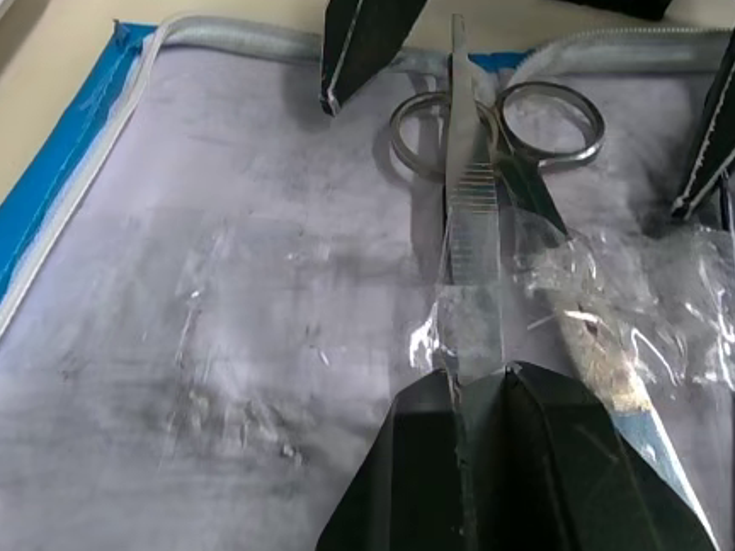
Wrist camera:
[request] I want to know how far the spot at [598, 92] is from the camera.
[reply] approximately 14.8 centimetres
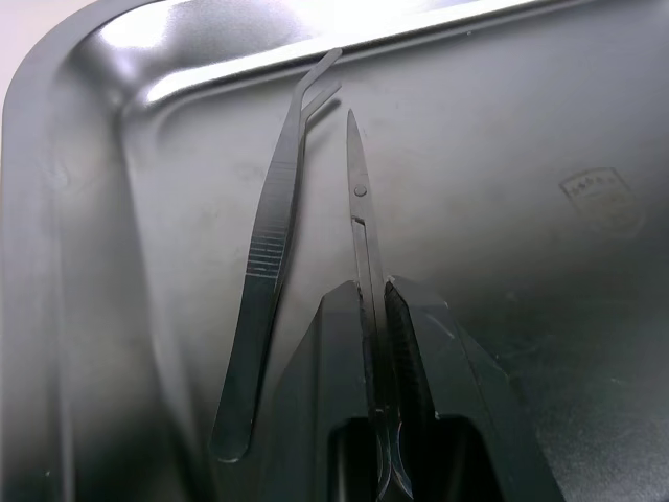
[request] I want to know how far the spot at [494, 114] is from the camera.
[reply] approximately 13.6 centimetres
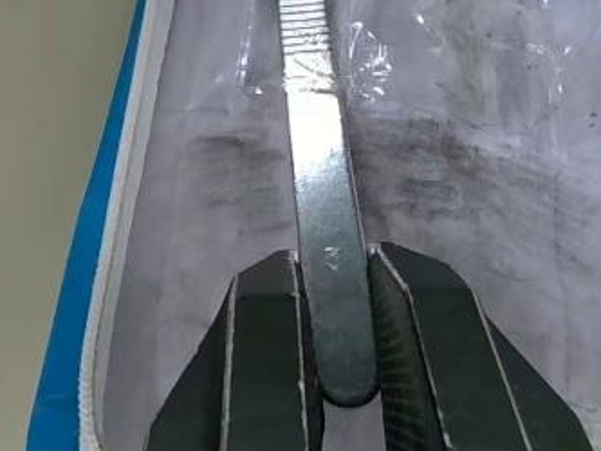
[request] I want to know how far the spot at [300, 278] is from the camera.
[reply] approximately 8.5 centimetres
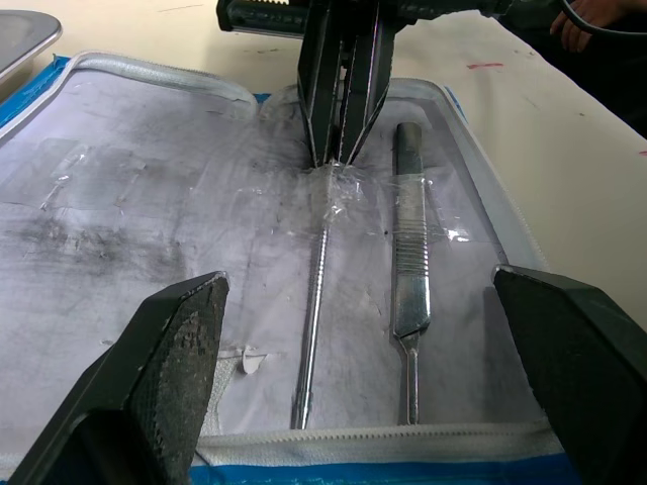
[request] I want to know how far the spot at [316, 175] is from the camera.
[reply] approximately 12.0 centimetres
